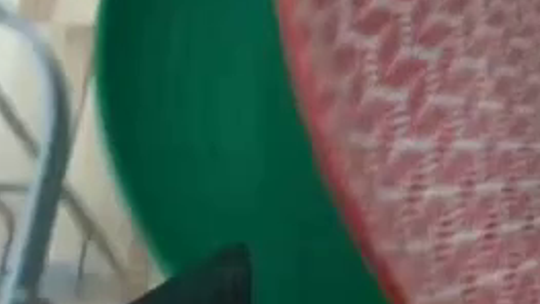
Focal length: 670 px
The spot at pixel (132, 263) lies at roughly 275mm from the camera.
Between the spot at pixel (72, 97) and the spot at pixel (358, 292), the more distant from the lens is the spot at pixel (72, 97).
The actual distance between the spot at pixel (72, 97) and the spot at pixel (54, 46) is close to 29mm.
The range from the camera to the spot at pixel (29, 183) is 293mm.
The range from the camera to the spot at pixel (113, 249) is 279mm.
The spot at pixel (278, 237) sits 247mm from the camera.
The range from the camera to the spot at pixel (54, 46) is 318mm.
